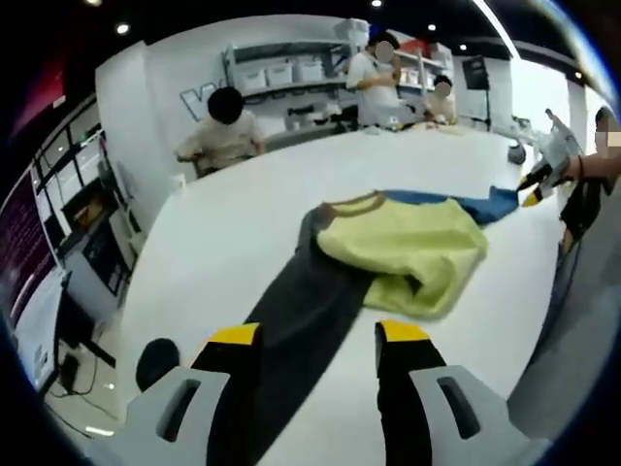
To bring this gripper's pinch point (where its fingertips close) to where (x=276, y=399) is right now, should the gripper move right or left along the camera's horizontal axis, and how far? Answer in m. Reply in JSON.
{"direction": "left", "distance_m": 0.035}

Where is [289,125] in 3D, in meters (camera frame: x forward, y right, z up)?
(2.176, -0.303, 1.272)

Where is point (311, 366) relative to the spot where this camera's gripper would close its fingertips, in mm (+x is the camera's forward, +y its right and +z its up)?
(53, -1, -82)

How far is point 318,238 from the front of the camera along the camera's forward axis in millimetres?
320

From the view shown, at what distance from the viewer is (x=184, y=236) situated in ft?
1.436

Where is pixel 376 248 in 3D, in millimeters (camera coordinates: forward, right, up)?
(271, 83, -18)

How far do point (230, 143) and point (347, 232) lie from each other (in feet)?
3.752

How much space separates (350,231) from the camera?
0.330 metres

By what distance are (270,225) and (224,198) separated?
0.277 m

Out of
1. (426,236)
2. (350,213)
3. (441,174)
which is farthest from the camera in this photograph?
(441,174)

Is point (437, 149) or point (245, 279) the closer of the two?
point (245, 279)

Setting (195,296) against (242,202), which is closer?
(195,296)

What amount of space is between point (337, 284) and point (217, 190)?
1.967 feet

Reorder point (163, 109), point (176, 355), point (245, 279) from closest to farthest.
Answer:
point (176, 355) < point (245, 279) < point (163, 109)

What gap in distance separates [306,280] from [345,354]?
4.51 inches

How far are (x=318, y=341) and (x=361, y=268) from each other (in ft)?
0.344

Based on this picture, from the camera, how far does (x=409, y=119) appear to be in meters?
1.325

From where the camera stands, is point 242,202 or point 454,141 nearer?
point 242,202

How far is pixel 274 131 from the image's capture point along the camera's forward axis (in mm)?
2091

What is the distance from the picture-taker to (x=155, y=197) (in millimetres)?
1833

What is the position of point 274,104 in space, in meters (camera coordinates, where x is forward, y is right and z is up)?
(2.329, -0.551, 1.732)

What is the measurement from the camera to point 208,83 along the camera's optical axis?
5.902 feet

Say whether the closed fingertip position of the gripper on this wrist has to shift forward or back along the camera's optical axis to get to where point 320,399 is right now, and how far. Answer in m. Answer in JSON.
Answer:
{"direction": "forward", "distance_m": 0.023}

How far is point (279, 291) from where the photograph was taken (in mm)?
262

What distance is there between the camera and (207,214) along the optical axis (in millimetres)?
516

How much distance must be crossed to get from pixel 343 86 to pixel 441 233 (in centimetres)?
313.4

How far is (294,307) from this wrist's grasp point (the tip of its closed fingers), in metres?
0.123
